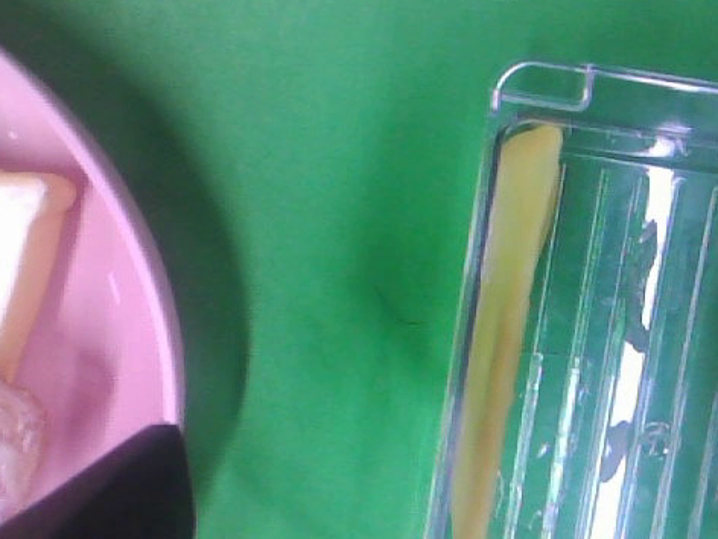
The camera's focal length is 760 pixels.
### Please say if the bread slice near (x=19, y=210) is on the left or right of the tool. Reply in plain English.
Aligning the TCP with the bread slice near (x=19, y=210) requires a shift to the left.

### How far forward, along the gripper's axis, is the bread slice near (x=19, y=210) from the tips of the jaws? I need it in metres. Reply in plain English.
In the pointing direction, the distance still to close between the jaws and the bread slice near (x=19, y=210) is 0.079 metres.

